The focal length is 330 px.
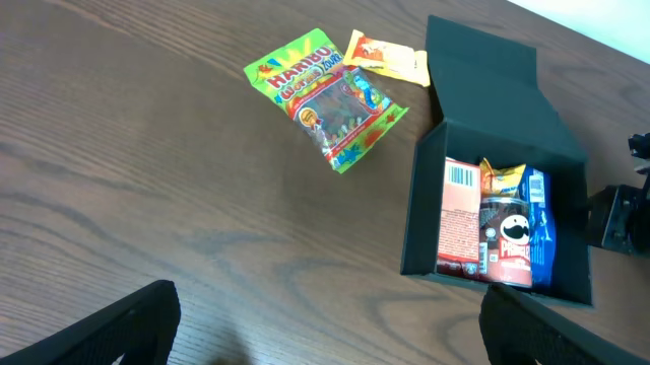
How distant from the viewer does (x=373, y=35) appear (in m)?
0.501

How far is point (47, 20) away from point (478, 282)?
24.38 inches

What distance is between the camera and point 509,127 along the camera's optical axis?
1.362 feet

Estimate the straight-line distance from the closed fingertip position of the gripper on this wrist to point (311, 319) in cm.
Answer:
30.9

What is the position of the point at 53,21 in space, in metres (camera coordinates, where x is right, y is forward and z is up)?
(-0.350, 0.416, 0.206)

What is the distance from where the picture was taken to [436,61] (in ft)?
1.614

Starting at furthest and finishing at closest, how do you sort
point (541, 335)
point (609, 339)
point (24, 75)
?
1. point (609, 339)
2. point (24, 75)
3. point (541, 335)

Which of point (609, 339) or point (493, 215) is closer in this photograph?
point (493, 215)

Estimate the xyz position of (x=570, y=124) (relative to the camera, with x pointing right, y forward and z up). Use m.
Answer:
(0.391, 0.527, 0.096)

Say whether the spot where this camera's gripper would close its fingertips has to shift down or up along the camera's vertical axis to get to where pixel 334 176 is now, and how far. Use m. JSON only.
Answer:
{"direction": "up", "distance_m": 0.042}

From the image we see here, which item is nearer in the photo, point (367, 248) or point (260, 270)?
point (260, 270)

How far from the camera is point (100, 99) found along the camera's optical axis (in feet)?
1.313

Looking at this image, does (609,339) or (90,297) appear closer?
(90,297)

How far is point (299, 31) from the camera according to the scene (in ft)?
1.573

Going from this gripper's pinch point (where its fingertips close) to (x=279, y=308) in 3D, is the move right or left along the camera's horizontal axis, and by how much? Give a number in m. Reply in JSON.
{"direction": "left", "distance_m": 0.054}

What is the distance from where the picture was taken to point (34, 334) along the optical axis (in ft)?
1.070

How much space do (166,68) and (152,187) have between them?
0.160 metres

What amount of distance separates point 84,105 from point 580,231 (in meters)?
0.612

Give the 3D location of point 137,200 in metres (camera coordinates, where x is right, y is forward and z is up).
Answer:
(-0.219, 0.378, -0.020)

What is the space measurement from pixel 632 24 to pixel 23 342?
956 mm

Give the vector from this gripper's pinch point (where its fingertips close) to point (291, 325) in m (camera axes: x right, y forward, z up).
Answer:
(-0.040, 0.277, -0.128)

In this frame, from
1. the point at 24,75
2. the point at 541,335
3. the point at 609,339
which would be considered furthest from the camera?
the point at 609,339

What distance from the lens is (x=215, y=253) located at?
378mm

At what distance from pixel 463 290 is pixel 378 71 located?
1.043ft

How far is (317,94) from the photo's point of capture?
0.426 meters

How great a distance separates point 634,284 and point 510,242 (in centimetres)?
25.1

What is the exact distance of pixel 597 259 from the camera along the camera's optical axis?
46.9 cm
